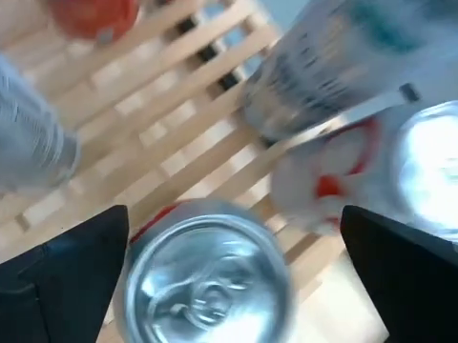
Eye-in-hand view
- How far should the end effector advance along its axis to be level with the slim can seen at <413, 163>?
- 13 millimetres
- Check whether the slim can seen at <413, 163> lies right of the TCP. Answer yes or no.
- yes
